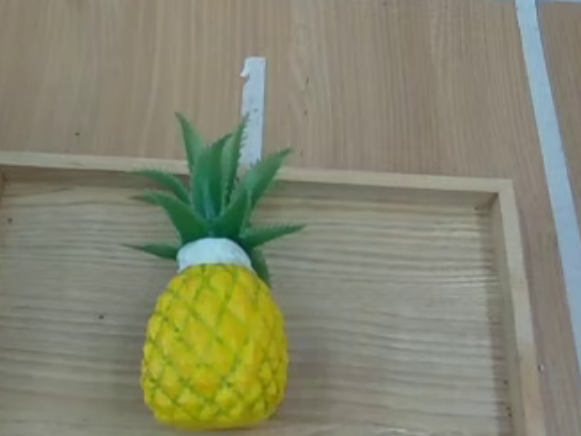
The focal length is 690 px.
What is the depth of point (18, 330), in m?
0.316
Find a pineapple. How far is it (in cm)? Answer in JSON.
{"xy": [212, 374], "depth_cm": 25.0}
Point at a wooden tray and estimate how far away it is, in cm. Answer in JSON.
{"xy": [398, 289], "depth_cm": 32.8}
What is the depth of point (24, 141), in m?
0.372
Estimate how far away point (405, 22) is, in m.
0.414
